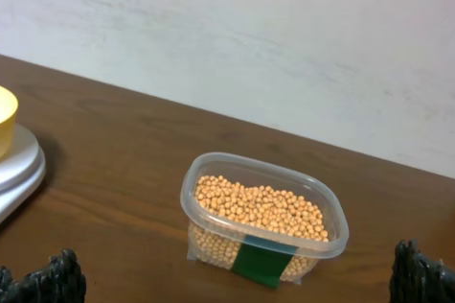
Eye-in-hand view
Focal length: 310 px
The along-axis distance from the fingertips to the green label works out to fifteen centimetres.
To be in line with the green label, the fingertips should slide three centimetres right.
